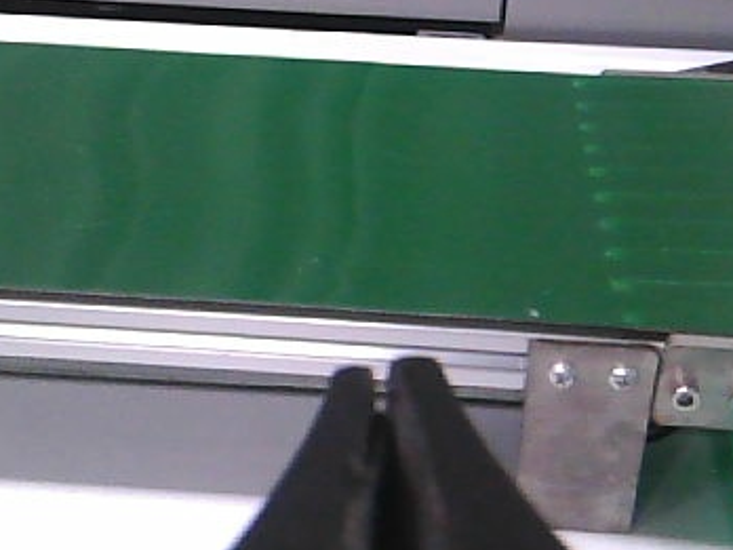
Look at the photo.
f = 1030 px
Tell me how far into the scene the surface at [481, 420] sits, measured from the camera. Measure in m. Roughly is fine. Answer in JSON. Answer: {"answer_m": 0.30}
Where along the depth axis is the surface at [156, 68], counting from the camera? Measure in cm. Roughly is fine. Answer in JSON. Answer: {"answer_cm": 39}
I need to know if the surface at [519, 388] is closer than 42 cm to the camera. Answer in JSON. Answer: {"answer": true}
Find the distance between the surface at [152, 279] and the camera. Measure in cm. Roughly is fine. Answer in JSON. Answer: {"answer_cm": 29}
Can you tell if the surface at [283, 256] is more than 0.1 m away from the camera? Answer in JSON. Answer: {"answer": true}
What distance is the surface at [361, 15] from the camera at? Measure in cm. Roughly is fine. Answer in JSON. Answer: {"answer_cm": 58}
